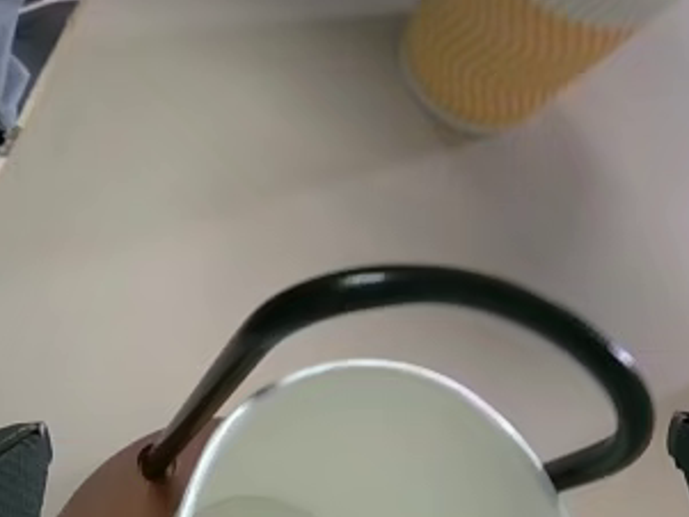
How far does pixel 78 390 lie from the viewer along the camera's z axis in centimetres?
23.4

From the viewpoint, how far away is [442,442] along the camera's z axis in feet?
0.599

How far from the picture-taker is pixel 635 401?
15.6 cm

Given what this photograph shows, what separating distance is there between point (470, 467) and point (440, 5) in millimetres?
165

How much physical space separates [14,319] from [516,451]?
0.449 ft

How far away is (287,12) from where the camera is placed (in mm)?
314

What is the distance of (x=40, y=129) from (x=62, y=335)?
64 millimetres

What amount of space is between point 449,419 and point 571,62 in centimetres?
15.0

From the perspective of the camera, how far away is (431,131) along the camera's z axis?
0.319m

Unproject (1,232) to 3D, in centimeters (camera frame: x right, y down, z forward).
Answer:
(-9.4, -0.7, 24.3)

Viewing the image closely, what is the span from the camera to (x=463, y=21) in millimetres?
287

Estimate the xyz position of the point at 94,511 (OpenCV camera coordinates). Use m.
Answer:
(-0.061, 0.062, 0.214)

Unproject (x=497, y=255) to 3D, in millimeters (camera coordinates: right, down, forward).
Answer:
(51, 0, 309)

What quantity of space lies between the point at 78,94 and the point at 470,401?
16.1 centimetres

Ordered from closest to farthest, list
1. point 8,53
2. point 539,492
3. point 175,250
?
point 539,492 < point 175,250 < point 8,53

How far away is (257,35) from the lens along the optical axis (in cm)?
30.6

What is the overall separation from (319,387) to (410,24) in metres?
0.183

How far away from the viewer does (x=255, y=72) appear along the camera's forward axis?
0.299 m

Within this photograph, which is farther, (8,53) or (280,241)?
(8,53)

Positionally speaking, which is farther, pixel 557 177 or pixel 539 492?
pixel 557 177

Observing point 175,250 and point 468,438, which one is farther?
point 175,250

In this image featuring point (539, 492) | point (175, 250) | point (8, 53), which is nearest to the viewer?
point (539, 492)

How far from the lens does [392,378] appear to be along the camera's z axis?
173 mm
